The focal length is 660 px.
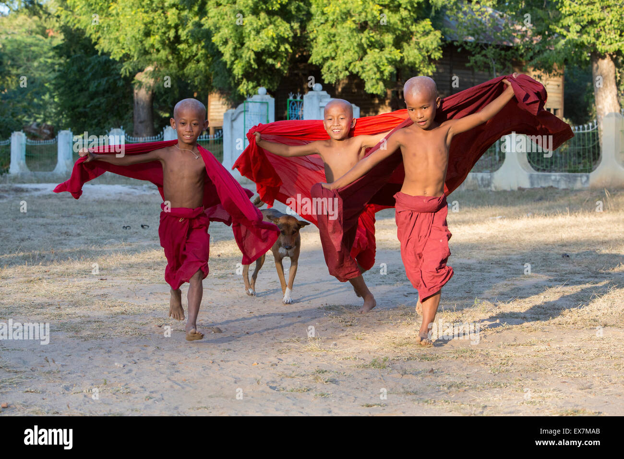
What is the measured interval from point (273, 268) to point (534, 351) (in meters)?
4.62

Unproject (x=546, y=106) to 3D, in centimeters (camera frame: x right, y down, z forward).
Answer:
(1103, -578, 3083)

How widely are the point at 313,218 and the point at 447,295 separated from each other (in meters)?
1.81

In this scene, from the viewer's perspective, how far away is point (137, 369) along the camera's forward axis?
447 cm

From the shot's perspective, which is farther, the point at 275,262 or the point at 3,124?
the point at 3,124

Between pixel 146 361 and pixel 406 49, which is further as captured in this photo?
pixel 406 49

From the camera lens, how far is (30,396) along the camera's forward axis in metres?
3.88

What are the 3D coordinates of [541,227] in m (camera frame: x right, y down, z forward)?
(4.11, -0.03, 11.75)

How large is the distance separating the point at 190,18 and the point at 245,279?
1951 centimetres

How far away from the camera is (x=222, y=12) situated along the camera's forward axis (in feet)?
74.1

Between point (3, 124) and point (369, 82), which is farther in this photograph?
point (3, 124)

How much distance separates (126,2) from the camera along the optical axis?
2455 cm

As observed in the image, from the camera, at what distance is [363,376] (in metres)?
4.36

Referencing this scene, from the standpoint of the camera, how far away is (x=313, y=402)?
3.83 metres

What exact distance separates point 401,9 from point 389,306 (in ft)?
60.8

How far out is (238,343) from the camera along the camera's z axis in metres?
5.28

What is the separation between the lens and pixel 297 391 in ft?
13.3

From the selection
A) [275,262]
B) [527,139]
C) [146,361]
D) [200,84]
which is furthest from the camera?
[200,84]

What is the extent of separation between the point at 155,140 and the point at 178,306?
21.3 m

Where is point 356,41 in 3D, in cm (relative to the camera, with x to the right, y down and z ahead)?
(154, -646, 2258)

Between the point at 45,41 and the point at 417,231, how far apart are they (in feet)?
172

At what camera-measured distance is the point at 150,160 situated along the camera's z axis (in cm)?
553
